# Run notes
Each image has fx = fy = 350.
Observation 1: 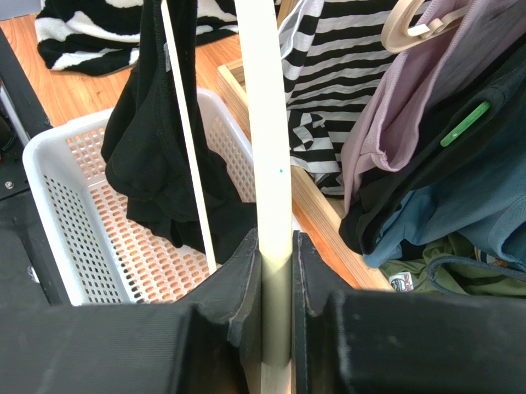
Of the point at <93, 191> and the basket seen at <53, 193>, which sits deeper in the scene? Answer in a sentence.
Out of the point at <93, 191> and the basket seen at <53, 193>, the one further from the camera is the point at <93, 191>.
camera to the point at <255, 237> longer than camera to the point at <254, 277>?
yes
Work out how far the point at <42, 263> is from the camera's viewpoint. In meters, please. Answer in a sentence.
From the viewpoint of this photo, the point at <42, 263> is 0.483 m away.
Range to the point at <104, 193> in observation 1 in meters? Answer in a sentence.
The camera is separated from the point at <104, 193> in observation 1 by 0.538 m.
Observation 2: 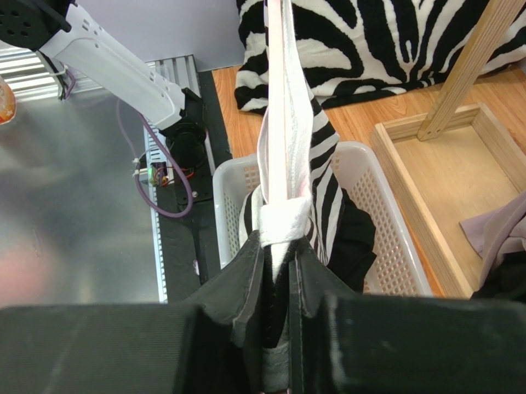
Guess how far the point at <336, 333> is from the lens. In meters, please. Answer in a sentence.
In this image, the depth of the point at <336, 333> is roughly 0.032 m.
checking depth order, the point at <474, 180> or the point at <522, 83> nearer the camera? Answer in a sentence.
Between the point at <474, 180> and the point at <522, 83>, the one more in the foreground is the point at <474, 180>.
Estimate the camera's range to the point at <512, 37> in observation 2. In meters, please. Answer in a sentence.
Seen from the camera, the point at <512, 37> in observation 2 lies at a depth of 0.690 m.
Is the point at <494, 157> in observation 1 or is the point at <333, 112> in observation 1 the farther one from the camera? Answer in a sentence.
Of the point at <494, 157> in observation 1 and the point at <333, 112> in observation 1, the one sitting further away is the point at <333, 112> in observation 1.
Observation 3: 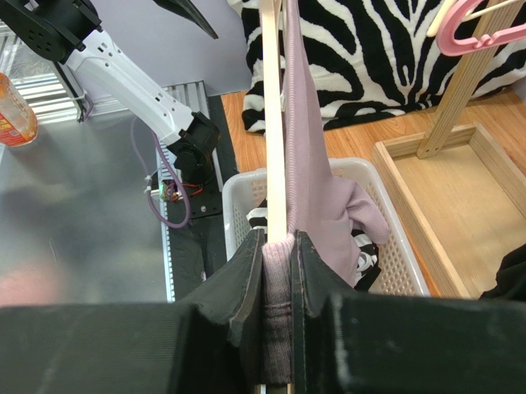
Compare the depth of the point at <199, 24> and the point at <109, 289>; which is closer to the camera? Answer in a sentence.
Of the point at <199, 24> and the point at <109, 289>, the one in front from the camera's view is the point at <199, 24>.
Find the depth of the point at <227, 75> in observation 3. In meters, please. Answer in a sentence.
From where the picture was taken, the point at <227, 75> in observation 3 is about 0.900 m away.
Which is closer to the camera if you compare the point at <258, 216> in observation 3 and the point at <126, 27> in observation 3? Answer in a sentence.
Depth-wise, of the point at <258, 216> in observation 3 and the point at <126, 27> in observation 3, the nearer is the point at <258, 216> in observation 3.
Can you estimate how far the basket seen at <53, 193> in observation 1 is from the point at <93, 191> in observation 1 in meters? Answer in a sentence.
Measured in 3D, the distance from the point at <93, 191> in observation 1 to the basket seen at <53, 193> in observation 1 is 0.093 m.
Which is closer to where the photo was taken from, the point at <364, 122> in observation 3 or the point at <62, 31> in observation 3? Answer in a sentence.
Of the point at <364, 122> in observation 3 and the point at <62, 31> in observation 3, the camera is closer to the point at <62, 31> in observation 3.
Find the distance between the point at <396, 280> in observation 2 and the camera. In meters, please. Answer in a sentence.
The point at <396, 280> in observation 2 lies at roughly 0.509 m from the camera.
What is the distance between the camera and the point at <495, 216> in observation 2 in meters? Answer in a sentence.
The camera is separated from the point at <495, 216> in observation 2 by 0.457 m.
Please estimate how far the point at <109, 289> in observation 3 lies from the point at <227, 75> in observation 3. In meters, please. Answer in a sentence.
A straight line from the point at <109, 289> in observation 3 to the point at <227, 75> in observation 3 would be 0.575 m long.
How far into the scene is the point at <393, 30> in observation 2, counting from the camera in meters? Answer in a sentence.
The camera sees the point at <393, 30> in observation 2 at a depth of 0.662 m.
